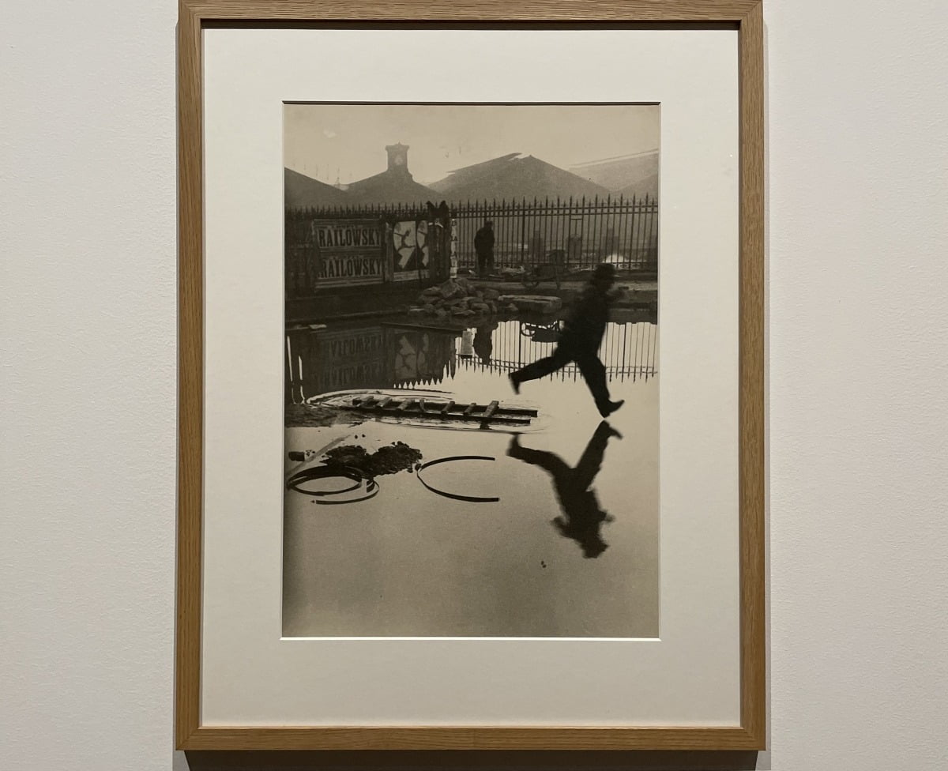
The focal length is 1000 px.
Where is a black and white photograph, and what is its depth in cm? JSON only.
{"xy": [471, 372], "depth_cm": 66.7}
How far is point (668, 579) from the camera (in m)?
0.667
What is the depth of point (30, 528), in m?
0.680
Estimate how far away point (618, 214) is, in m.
0.664
